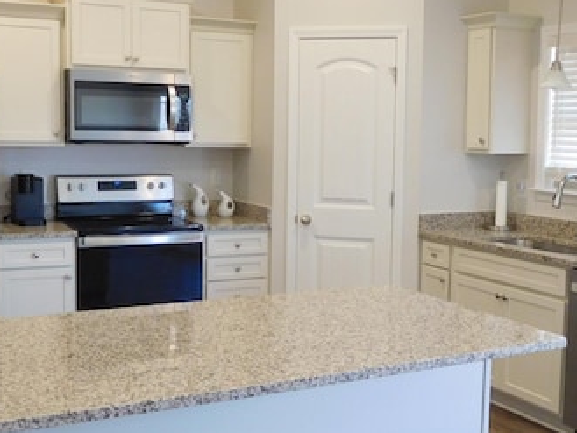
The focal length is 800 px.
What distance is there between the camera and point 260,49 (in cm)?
485

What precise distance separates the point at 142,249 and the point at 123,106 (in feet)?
2.74

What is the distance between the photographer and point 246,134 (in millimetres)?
5007

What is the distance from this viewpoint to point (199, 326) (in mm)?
2194

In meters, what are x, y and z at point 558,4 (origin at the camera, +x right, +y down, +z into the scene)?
(1.53, -1.20, 4.43)

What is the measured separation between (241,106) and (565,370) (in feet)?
8.10

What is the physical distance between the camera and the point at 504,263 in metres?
4.08

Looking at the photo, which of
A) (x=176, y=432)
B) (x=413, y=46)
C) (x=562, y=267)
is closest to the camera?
(x=176, y=432)

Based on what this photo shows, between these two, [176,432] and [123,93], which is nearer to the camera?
[176,432]

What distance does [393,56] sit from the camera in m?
4.49

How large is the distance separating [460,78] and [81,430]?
3.43 meters

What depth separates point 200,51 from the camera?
15.9 ft

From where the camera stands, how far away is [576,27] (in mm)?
4336

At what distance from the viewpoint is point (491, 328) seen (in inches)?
87.1

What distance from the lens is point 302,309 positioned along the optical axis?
240 cm

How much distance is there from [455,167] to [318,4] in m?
1.25

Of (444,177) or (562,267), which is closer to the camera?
(562,267)

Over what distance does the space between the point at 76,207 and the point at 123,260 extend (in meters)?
0.63

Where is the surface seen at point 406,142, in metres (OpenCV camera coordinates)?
(0.67, -0.42, 4.52)

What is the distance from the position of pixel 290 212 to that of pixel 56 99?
1.47m

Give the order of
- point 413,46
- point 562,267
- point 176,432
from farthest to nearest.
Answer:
point 413,46 → point 562,267 → point 176,432

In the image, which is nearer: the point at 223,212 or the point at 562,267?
the point at 562,267

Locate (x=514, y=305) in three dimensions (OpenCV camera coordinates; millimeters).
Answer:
(1152, 455, 4028)
